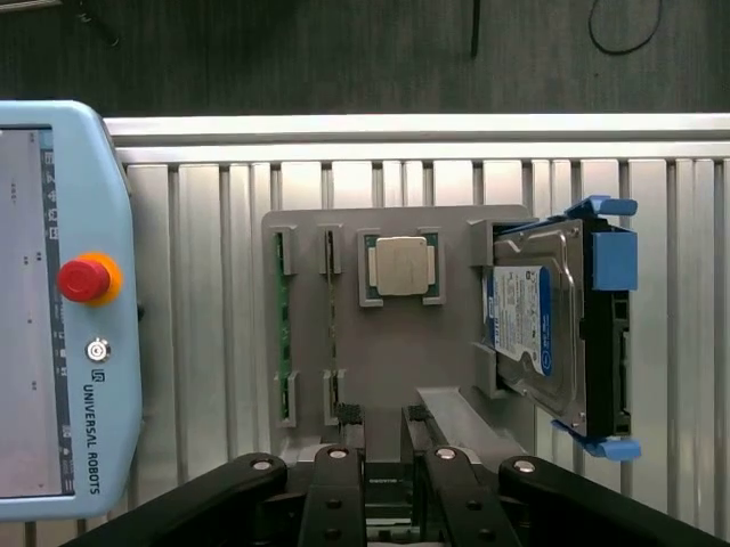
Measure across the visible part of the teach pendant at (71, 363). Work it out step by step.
Actual size ≈ 29.3 cm
Edge pixels: (71, 101), (71, 517)
Size in pixels = 517 - 101 = 416 px
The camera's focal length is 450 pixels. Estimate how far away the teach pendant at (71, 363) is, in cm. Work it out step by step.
Distance from the camera = focal length · actual size / size in pixels = 450 · 29.3 / 416 = 31.7 cm
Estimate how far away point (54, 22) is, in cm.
116.1
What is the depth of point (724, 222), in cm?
36.5
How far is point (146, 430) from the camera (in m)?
0.35
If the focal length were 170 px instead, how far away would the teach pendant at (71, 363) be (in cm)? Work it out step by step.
Distance from the camera = focal length · actual size / size in pixels = 170 · 29.3 / 416 = 12.0 cm
